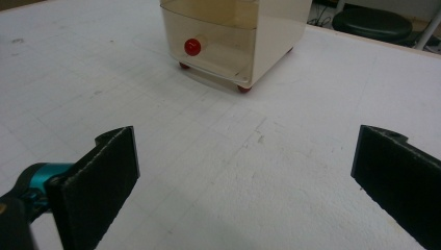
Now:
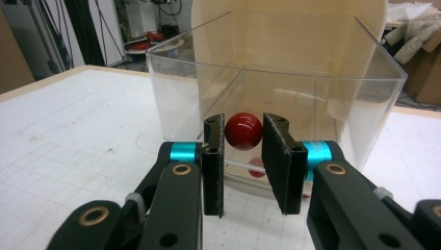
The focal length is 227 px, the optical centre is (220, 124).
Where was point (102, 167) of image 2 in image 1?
[100, 50]
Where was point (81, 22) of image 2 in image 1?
out of view
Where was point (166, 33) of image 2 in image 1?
out of view
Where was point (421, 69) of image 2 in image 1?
out of view
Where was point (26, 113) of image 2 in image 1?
[62, 10]
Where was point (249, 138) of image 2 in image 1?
moved
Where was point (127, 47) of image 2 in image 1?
out of view
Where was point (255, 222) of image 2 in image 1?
[191, 99]
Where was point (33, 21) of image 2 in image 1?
out of view
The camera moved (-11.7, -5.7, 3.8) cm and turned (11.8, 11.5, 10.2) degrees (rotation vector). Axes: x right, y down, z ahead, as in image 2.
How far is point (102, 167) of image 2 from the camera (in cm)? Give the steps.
Same point in image 1: (100, 50)
Lens distortion: small
With the camera's turn undone = (100, 50) rotated by (-11.8, -11.5, -10.2) degrees = (31, 121)
Disparity in x = 31 − 102 = -71 px
Pixels from centre = 31 − 220 = -189 px
Depth = (focal length × move right − pixels from centre × move ahead) / disparity = (227 × (-11.7) − (-189) × 3.8) / (-71) = (-2655.9 − (-718.2)) / (-71) = -1937.7 / (-71) = 27.3 cm
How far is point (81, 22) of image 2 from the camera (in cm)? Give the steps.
Same point in image 1: out of view, so can't triangulate
Depth ≈ 114.2 cm
